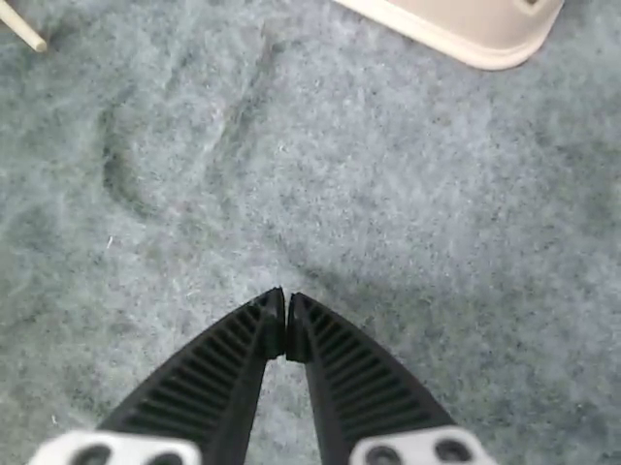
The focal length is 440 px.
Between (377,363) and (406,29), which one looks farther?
(406,29)

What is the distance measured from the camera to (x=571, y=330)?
13.9 cm

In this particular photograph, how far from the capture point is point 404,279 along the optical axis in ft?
0.467

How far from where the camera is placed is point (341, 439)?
0.080 meters

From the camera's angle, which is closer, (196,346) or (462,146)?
(196,346)

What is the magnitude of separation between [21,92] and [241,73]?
0.078 meters

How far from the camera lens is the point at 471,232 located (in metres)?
0.143

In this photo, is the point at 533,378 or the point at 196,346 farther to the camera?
the point at 533,378

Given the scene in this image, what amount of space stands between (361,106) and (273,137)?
3.2 centimetres

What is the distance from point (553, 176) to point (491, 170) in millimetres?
20

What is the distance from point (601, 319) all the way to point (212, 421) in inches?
4.88

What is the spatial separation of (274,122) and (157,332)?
8.0cm

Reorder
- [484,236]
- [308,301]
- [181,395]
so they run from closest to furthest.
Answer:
[181,395], [308,301], [484,236]

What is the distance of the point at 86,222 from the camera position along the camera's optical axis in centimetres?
14.9

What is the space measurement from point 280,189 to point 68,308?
0.265 ft

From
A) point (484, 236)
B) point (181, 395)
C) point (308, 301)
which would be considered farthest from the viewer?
point (484, 236)

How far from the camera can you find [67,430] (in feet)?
0.467

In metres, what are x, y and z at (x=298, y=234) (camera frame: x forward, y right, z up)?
(0.145, -0.002, -0.003)

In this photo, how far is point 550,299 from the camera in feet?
0.459

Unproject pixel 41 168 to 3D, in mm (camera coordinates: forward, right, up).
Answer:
(152, -90, 20)

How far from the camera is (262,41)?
0.152 meters

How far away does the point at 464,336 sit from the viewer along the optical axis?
5.51 inches

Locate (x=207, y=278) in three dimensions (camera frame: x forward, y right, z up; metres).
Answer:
(0.145, -0.032, -0.017)
